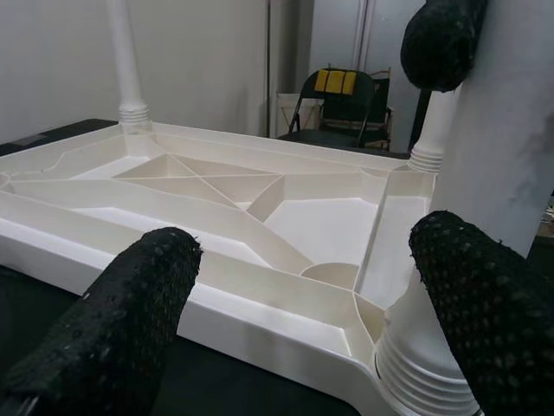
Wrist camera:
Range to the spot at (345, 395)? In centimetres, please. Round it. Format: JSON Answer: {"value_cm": 20}
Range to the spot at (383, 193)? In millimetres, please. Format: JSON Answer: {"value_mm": 410}
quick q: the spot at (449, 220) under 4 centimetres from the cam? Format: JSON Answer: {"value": false}
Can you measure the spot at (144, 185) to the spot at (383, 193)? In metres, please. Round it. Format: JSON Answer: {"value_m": 0.27}
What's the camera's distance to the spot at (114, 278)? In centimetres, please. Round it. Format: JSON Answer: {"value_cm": 7}
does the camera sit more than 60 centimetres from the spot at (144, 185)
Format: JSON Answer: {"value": false}
